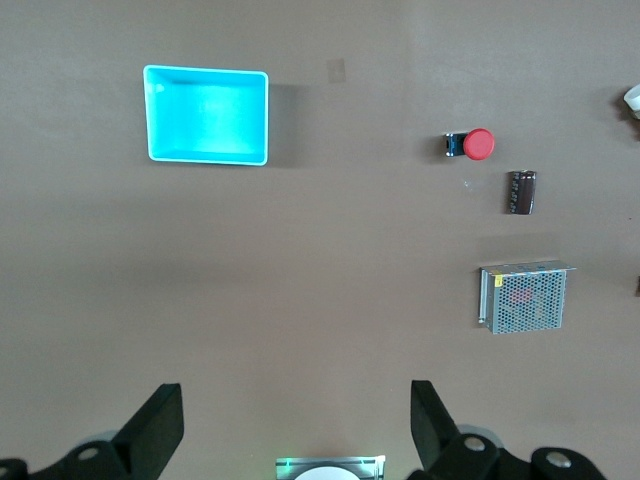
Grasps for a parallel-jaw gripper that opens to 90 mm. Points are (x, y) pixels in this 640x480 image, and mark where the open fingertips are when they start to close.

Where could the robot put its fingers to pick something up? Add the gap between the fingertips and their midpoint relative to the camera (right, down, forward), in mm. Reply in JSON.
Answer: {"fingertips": [[517, 218], [523, 164]], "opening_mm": 81, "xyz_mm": [293, -78, 573]}

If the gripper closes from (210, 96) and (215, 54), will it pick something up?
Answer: Yes

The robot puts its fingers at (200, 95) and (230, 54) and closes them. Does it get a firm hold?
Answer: Yes

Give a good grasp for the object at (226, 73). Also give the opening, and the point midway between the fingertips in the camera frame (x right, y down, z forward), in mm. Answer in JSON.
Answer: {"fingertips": [[211, 63], [212, 86]], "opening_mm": 27, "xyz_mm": [-138, -210, 478]}

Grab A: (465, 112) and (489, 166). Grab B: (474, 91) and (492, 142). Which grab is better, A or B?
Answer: A

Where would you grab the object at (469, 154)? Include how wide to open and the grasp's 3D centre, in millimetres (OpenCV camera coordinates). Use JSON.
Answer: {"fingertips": [[466, 167], [474, 120]], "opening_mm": 60, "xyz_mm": [194, -132, 509]}

